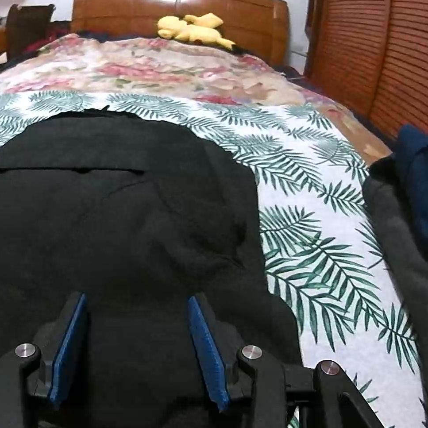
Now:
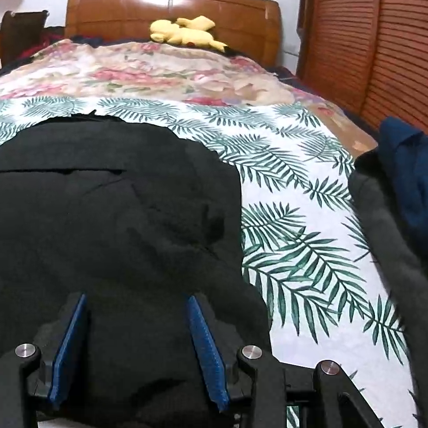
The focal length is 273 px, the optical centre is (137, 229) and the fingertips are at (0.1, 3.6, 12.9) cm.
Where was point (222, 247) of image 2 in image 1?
[243, 251]
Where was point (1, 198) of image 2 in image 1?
[13, 196]
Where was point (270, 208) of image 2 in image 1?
[285, 211]
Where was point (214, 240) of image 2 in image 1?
[235, 243]
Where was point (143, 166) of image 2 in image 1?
[153, 163]
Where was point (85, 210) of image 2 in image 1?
[97, 208]
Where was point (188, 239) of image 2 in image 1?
[201, 240]
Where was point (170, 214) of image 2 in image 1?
[182, 213]
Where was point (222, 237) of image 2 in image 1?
[243, 241]
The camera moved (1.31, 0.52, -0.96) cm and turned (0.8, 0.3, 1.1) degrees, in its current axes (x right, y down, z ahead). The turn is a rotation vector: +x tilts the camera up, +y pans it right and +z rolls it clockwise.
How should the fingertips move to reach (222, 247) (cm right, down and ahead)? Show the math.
Same point in image 1: (243, 251)
Lens distortion: too large to triangulate
Depth ≈ 16.7 cm
Right of the camera ≈ 5.4 cm
Down from the camera ≈ 1.1 cm
From the fingertips = (right, down, depth) - fingertips = (5.4, 1.1, 16.7) - (0.1, 3.6, 12.9) = (5.3, -2.5, 3.8) cm
Between the fingers? no
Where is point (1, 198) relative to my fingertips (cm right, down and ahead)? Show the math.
Same point in image 1: (13, 196)
Lens distortion: too large to triangulate
Depth ≈ 17.9 cm
Right of the camera ≈ -9.8 cm
Down from the camera ≈ -2.2 cm
From the fingertips = (right, down, depth) - fingertips = (-9.8, -2.2, 17.9) - (0.1, 3.6, 12.9) = (-9.9, -5.8, 5.0) cm
Between the fingers? no
